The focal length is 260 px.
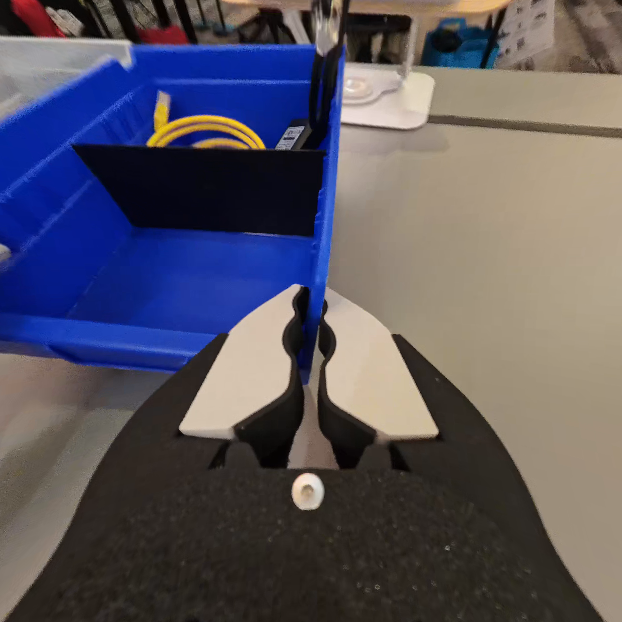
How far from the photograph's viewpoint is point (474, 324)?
0.678ft

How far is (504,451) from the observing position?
0.060m

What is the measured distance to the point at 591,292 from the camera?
215 mm

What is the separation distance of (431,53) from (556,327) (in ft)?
6.795

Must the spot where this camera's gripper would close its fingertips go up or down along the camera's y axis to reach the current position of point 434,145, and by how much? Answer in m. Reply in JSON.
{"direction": "up", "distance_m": 0.197}

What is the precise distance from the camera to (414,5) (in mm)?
242

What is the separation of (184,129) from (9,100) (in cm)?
27.9

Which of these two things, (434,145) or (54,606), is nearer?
(54,606)

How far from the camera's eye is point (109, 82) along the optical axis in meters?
0.233

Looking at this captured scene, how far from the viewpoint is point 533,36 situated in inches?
57.65

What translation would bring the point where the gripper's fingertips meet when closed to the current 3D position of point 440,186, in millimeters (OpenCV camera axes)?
(144, -128, 147)

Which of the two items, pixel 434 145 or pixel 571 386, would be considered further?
pixel 434 145

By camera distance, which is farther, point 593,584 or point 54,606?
point 593,584

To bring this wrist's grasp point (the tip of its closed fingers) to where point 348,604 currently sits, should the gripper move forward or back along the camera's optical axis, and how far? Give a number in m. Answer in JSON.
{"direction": "back", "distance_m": 0.106}

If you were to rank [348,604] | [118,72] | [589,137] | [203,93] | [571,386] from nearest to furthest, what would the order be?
1. [348,604]
2. [571,386]
3. [118,72]
4. [203,93]
5. [589,137]

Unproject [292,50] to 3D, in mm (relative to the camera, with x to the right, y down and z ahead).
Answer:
(-17, -244, 244)

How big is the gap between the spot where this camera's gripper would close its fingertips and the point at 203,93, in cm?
27.8

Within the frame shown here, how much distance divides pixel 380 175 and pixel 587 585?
350mm

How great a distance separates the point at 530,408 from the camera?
6.85 inches

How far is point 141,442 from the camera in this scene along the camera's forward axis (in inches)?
2.38

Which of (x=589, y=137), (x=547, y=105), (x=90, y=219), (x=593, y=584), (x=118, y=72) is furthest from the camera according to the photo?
(x=547, y=105)

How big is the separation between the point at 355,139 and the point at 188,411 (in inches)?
15.25

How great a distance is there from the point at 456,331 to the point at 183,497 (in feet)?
0.686

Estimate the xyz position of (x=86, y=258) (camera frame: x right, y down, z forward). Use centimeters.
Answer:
(-18.5, -4.3, 21.5)

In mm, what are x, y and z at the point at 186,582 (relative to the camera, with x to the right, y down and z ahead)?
(-19, 41, 39)

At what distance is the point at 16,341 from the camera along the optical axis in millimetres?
134

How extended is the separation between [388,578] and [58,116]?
31.3 centimetres
